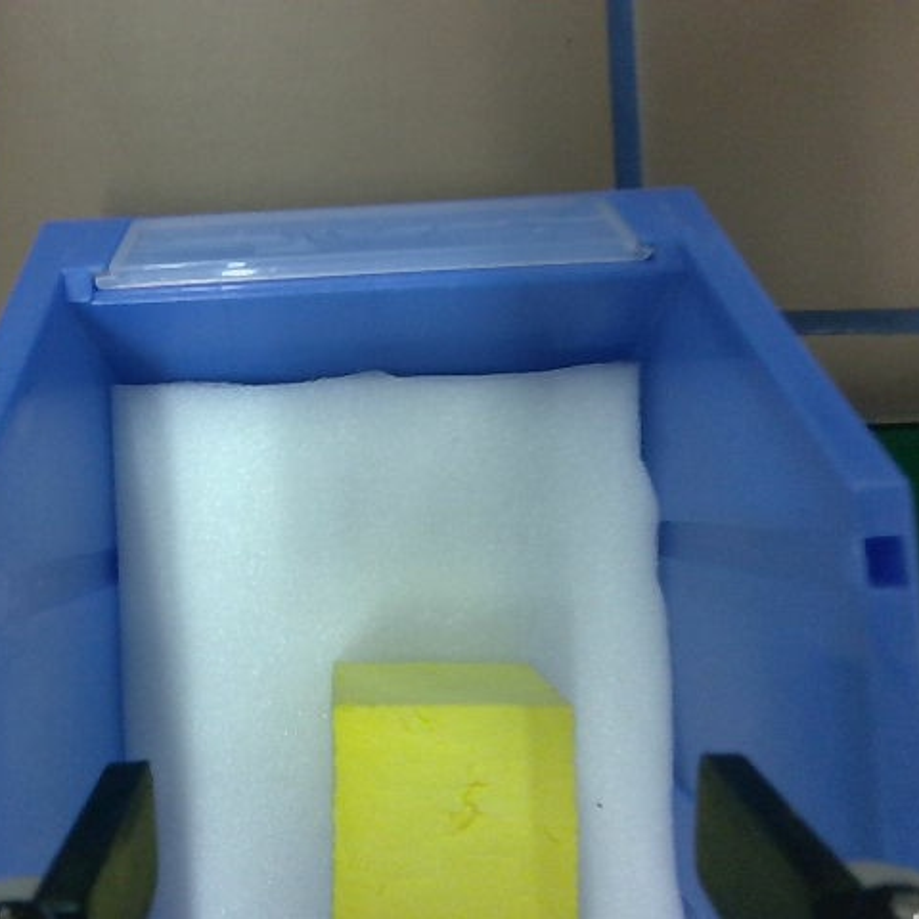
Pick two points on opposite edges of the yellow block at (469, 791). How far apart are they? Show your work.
Actual size ~ 5.8 cm
Edges: (336, 791), (575, 791)
Apparent size = 575 - 336 = 239 px
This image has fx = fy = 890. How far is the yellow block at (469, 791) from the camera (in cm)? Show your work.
Depth = focal length * actual size / apparent size = 890 * 5.8 / 239 = 21.6 cm
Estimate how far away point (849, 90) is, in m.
0.32
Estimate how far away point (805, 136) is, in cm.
31.9
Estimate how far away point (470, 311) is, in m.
0.26
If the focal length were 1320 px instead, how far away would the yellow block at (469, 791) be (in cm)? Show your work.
Depth = focal length * actual size / apparent size = 1320 * 5.8 / 239 = 32.0 cm
